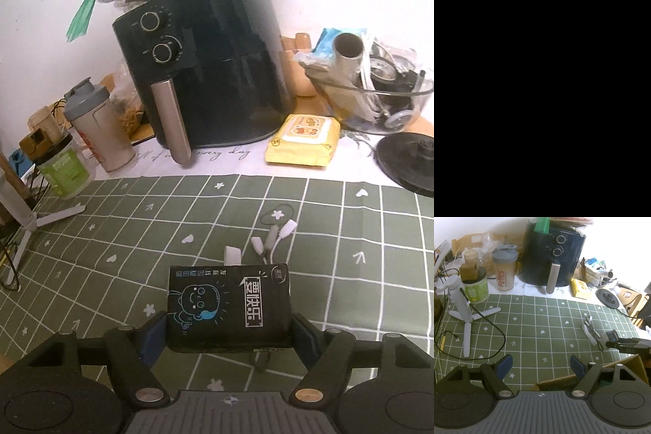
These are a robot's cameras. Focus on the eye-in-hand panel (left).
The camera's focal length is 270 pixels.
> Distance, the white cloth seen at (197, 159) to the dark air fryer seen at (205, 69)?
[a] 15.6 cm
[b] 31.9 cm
a
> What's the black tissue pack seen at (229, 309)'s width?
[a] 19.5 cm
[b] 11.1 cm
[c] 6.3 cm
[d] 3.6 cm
c
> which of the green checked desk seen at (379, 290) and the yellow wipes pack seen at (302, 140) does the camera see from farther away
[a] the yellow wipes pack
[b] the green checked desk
a
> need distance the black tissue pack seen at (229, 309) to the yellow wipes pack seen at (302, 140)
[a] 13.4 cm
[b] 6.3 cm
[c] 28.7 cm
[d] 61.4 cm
c
